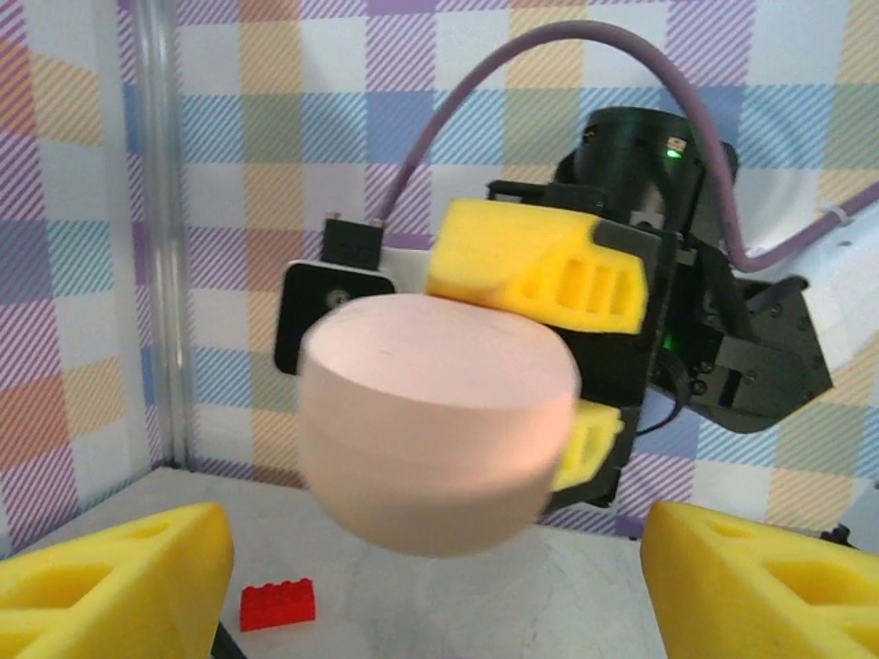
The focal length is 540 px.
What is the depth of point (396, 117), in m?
0.680
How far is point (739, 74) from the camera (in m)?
0.589
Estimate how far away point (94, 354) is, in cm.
67.7
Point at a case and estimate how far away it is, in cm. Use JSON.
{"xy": [440, 413], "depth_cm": 6.3}
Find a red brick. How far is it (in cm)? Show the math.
Location: (278, 602)
Edges: (241, 609), (314, 599)
Size in pixels = √((314 - 241)² + (609 - 599)²) = 74 px
True size ≈ 6.2 cm
Distance from the camera = focal length × true size / size in pixels = 540 × 6.2 / 74 = 45.2 cm
